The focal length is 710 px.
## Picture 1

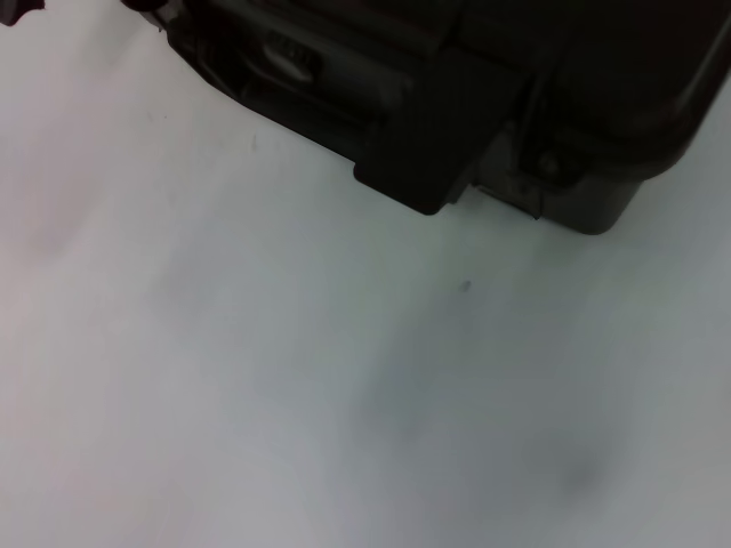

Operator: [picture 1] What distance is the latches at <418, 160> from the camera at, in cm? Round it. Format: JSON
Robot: {"estimate_cm": 18}
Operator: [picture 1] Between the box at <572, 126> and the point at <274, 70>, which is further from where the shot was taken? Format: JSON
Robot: {"estimate": "point at <274, 70>"}
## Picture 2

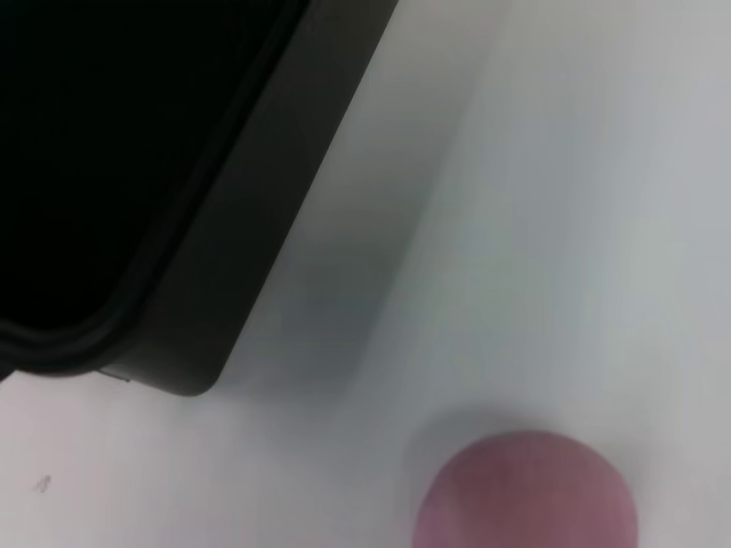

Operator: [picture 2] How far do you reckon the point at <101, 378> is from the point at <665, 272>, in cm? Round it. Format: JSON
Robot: {"estimate_cm": 18}
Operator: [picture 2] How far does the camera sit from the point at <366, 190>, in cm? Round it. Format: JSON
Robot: {"estimate_cm": 23}
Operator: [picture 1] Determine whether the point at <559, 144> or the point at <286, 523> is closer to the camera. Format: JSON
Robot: {"estimate": "point at <559, 144>"}
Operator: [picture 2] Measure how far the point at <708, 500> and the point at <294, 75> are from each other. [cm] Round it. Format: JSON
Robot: {"estimate_cm": 18}
